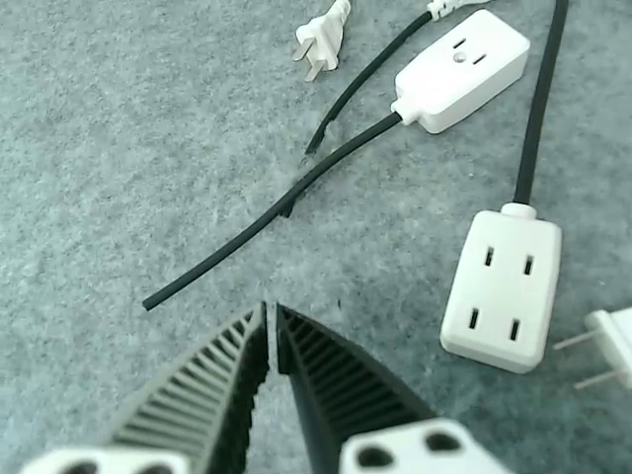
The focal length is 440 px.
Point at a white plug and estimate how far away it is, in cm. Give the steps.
Position in the image: (319, 37)
Edge pixels: (296, 33), (341, 43)
Size in pixels = √((341 − 296)² + (43 − 33)²) = 46 px
Real size ≈ 2.3 cm
Distance from the camera = focal length × real size / size in pixels = 440 × 2.3 / 46 = 22.0 cm
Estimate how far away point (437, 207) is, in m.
0.18
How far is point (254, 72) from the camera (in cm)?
24.0
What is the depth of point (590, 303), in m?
0.15
